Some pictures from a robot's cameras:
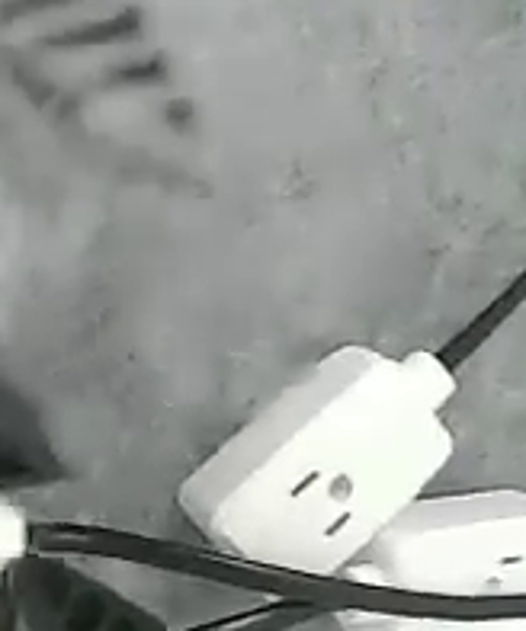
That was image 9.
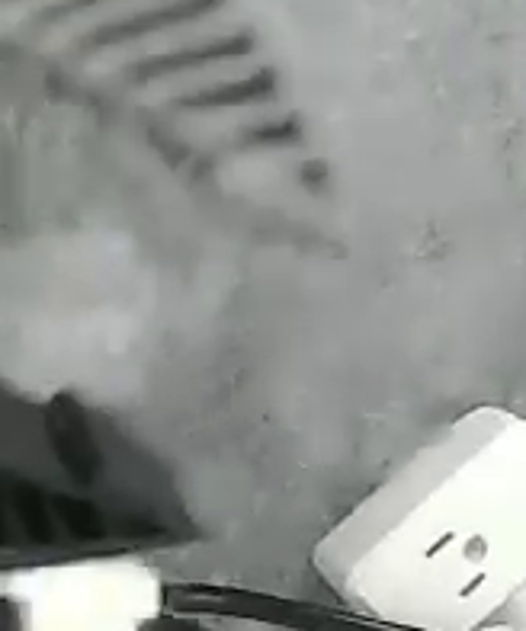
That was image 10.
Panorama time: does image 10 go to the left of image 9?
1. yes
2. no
1. yes
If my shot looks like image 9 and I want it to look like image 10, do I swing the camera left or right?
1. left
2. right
1. left
